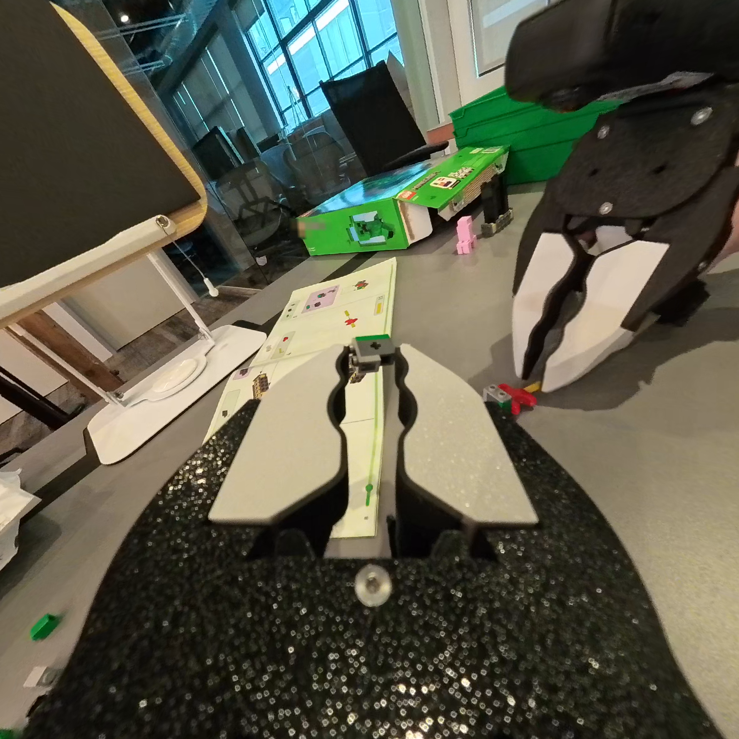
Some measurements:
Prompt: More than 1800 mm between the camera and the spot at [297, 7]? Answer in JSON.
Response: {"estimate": true}

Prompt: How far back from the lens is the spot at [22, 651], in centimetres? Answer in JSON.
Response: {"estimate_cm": 19.6}

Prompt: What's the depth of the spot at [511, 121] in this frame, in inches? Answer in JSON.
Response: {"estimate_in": 18.5}

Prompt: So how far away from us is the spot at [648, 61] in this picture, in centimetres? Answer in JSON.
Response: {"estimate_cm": 10.8}

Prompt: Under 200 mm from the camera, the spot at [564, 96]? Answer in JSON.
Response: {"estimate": true}

